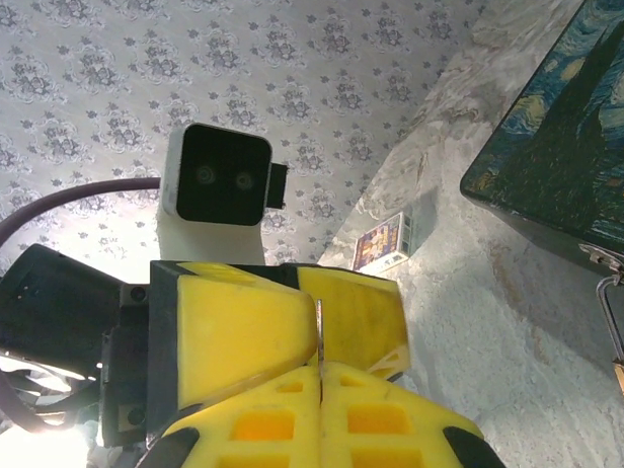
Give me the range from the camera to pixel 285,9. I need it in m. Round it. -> 0.58 meters
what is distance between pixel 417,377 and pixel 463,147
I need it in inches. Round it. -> 11 inches
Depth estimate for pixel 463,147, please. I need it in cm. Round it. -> 46 centimeters
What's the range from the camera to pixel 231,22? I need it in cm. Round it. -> 57 centimeters
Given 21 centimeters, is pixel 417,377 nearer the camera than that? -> nope
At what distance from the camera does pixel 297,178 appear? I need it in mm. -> 655 millimeters
